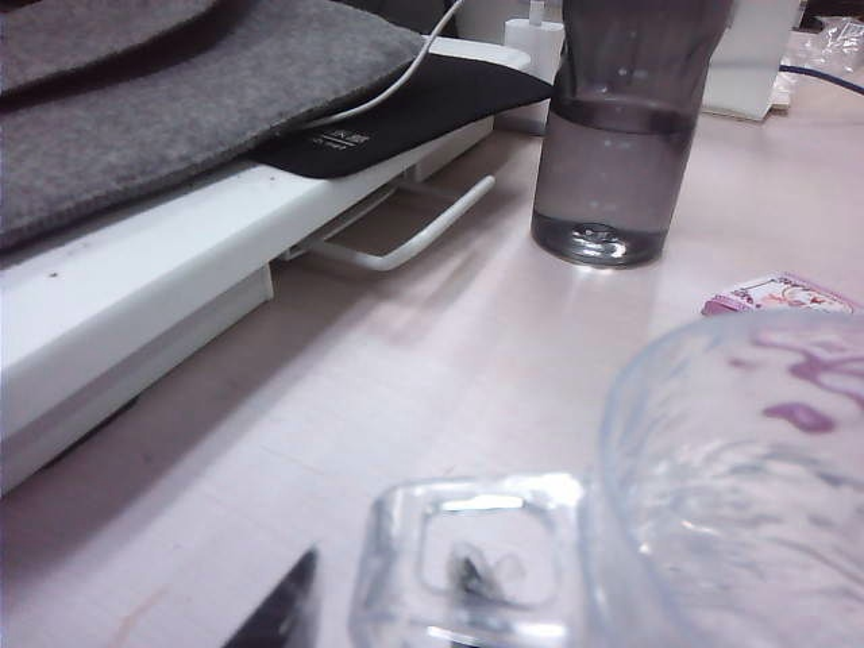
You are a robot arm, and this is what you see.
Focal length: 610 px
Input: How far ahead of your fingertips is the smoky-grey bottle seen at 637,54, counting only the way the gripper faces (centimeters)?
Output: About 21.4 centimeters along the axis.
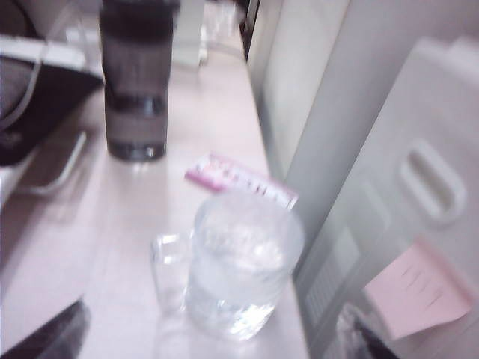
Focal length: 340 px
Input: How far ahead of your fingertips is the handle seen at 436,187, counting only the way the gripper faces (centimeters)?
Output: About 18.9 centimeters along the axis.
